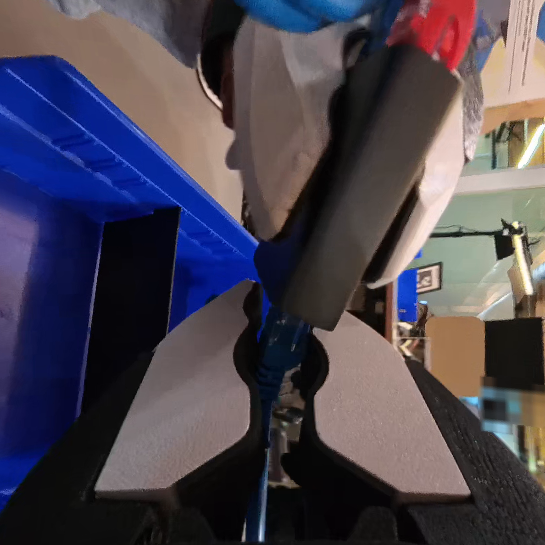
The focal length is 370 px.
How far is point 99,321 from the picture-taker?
11.76 inches

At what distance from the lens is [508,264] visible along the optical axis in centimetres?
352.2

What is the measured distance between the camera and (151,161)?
24.6 cm

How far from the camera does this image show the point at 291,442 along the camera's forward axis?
2.138 feet

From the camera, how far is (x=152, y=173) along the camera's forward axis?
25.7 cm

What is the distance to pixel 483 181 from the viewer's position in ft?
12.373

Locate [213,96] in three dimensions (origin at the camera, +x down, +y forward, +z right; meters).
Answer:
(-0.218, 0.506, -0.074)

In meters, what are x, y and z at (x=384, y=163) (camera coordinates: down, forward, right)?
(-0.021, 0.076, 0.022)

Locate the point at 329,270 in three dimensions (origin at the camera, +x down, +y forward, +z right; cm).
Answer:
(0.0, 7.9, 1.2)

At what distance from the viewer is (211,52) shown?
12.7 cm

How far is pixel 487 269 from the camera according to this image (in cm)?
358.6

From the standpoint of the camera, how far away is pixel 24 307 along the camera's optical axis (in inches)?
10.02

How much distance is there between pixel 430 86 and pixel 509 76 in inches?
21.88

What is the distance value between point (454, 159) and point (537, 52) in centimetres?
54.4
